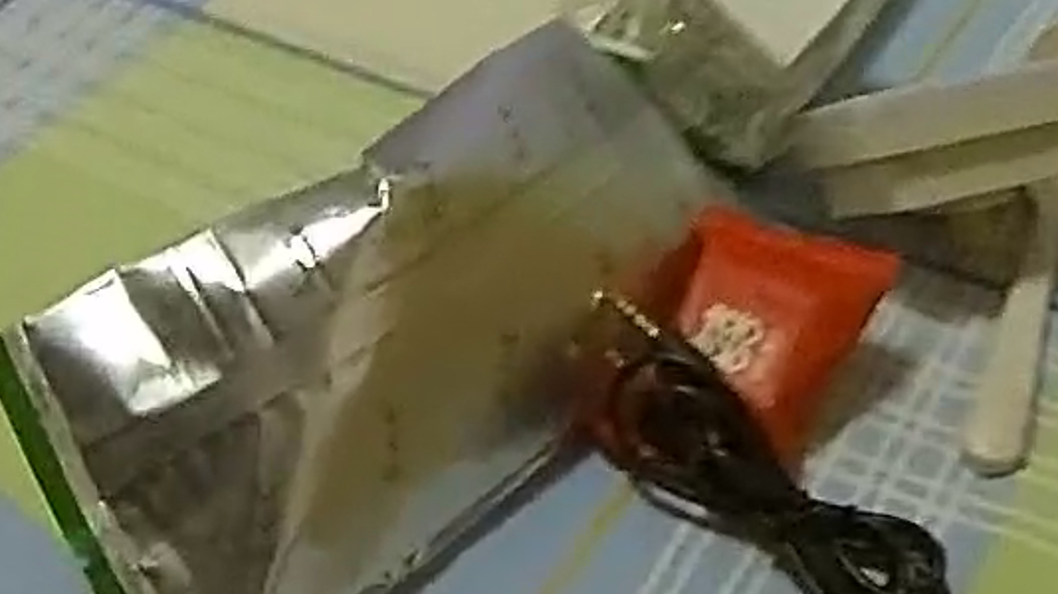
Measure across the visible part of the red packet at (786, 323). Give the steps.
Actual span: about 4.2 cm
Edge pixels: (686, 266), (849, 360)
Span in the image = sqrt((849 - 686)^2 + (360 - 266)^2) = 188 px
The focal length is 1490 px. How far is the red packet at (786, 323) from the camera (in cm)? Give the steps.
Distance from the camera = focal length * actual span / span in the image = 1490 * 4.2 / 188 = 33.3 cm
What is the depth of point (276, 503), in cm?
27.0
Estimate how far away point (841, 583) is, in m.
0.295
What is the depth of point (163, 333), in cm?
27.0
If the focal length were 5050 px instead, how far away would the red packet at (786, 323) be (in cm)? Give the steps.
Distance from the camera = focal length * actual span / span in the image = 5050 * 4.2 / 188 = 112.8 cm
